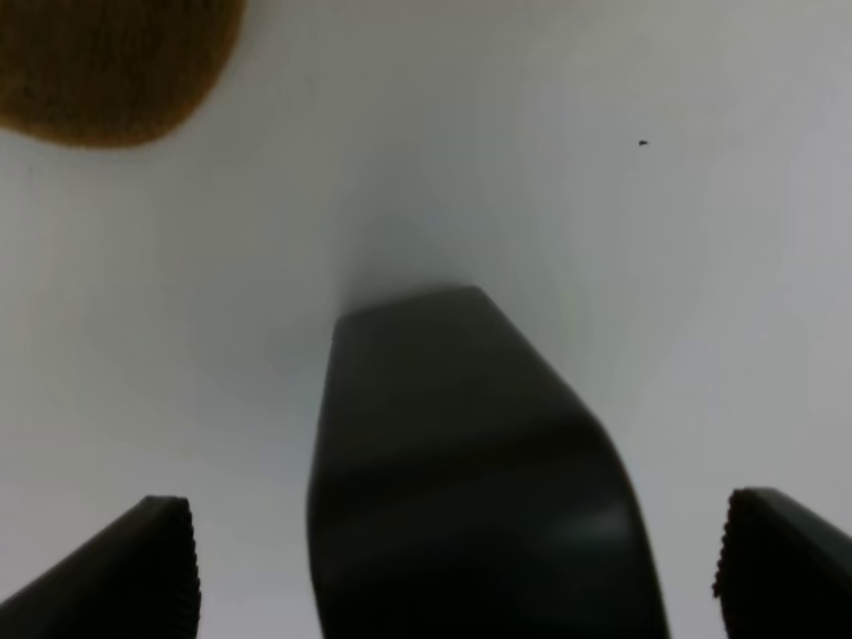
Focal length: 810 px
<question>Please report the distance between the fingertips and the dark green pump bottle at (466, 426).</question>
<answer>36 mm</answer>
